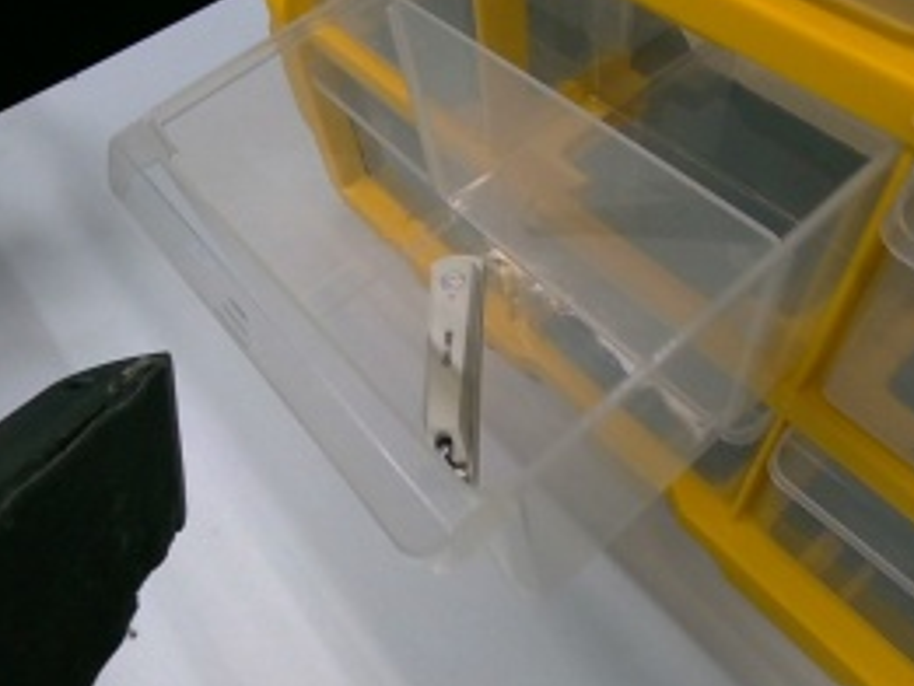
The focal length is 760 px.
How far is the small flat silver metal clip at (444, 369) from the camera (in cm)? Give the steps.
True span: about 1.5 cm
Endpoints: (425, 369), (481, 371)
Apparent span = sqrt((481 - 425)^2 + (371 - 369)^2) = 56 px
Depth = focal length * true span / apparent span = 760 * 1.5 / 56 = 20.4 cm
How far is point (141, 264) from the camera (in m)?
0.406
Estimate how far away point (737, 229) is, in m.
0.140
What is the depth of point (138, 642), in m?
0.294
